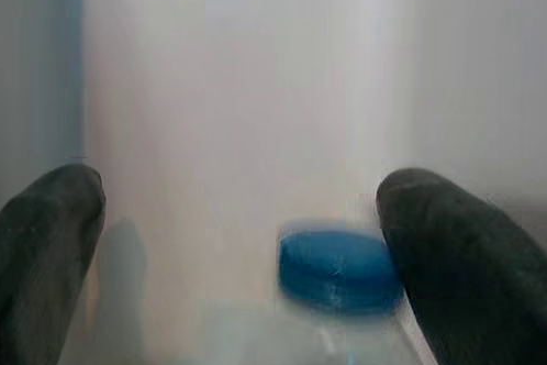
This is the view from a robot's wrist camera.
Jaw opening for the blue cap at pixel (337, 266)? 24 mm
